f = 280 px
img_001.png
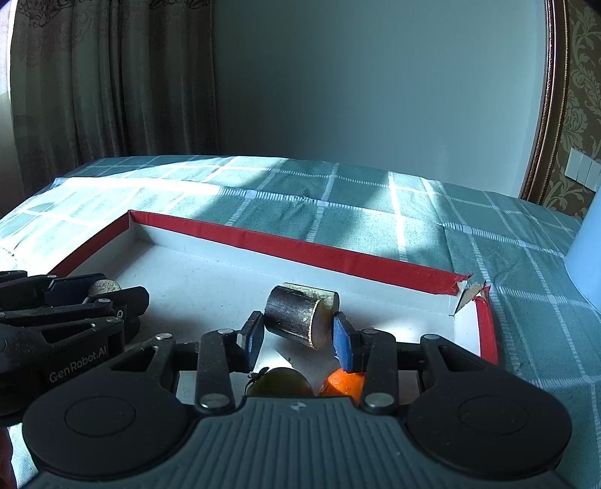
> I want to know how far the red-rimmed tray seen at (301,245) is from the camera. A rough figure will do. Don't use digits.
twenty-one centimetres
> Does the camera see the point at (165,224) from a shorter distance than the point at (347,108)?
yes
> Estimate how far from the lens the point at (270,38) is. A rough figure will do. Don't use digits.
eighty-three centimetres
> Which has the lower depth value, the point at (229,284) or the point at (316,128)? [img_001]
the point at (229,284)
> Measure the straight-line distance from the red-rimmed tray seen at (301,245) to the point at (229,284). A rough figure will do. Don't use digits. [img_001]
six centimetres
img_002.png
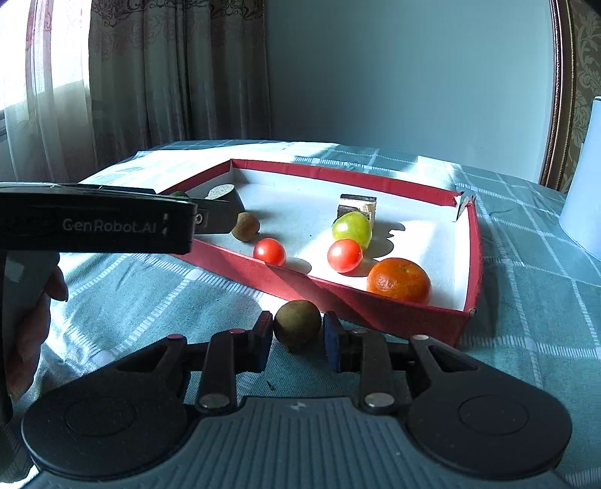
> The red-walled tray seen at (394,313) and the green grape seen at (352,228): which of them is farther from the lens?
the green grape
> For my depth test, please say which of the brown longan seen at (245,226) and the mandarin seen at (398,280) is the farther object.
the brown longan
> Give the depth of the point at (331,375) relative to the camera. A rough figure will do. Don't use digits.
fifteen centimetres
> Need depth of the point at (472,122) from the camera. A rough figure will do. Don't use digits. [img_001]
sixty-eight centimetres
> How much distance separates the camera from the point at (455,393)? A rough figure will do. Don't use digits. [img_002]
five centimetres
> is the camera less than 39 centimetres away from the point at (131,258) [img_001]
yes
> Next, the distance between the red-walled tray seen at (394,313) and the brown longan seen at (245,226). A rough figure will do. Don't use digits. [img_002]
fifteen centimetres
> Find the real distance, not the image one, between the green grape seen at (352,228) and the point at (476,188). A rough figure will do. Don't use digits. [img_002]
thirty-one centimetres
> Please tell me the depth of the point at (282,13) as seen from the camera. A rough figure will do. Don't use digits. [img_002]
ninety-five centimetres
